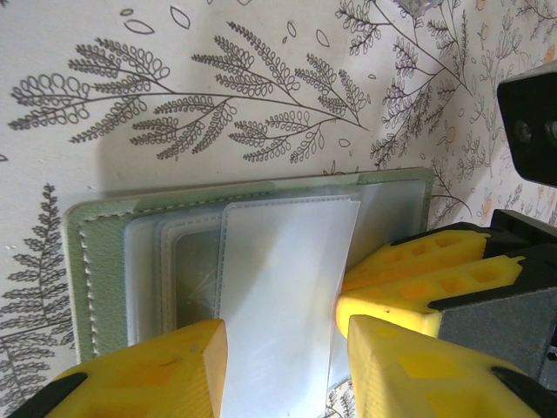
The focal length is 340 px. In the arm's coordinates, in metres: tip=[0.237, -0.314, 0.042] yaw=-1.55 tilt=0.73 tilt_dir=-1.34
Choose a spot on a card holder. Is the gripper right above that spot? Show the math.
Card holder: at (103, 262)
Going straight down, the gripper lands at: (241, 300)
Error right in the picture ~ -0.036 m
Error up in the picture ~ 0.025 m
Picture right, in the arm's axes = (cos(yaw), sin(yaw)) = (cos(-1.55), sin(-1.55)) = (0.021, -1.000)
Picture up, in the arm's axes = (-sin(yaw), cos(yaw)) = (1.000, 0.021)
Move = error right * picture right + error up * picture up = -0.036 * (0.021, -1.000) + 0.025 * (1.000, 0.021) = (0.024, 0.037) m
Goal = tip + move = (0.237, -0.314) + (0.024, 0.037) = (0.261, -0.277) m
Length of the move = sqrt(0.024**2 + 0.037**2) = 0.044 m
Lined up (within 0.02 m)? 0.044 >= 0.02, so no
